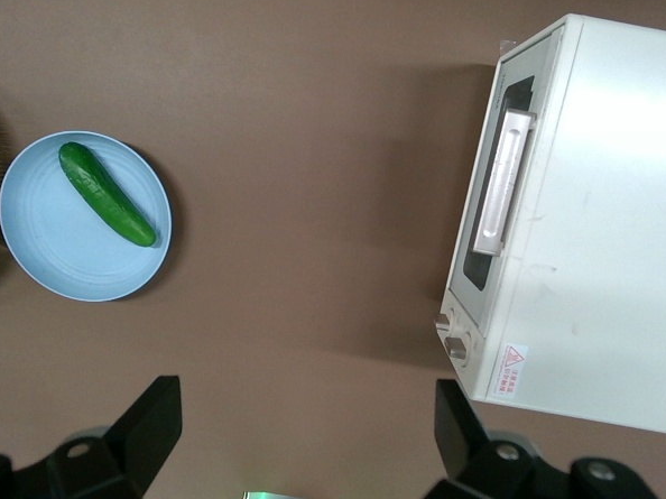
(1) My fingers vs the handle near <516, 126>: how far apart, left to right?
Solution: right by 16.2 cm
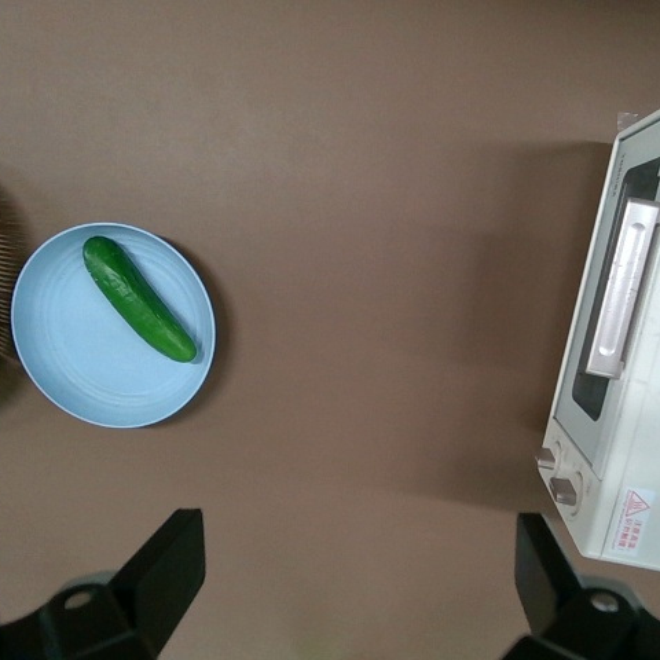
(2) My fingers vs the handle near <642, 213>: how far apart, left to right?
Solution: right by 18.2 cm
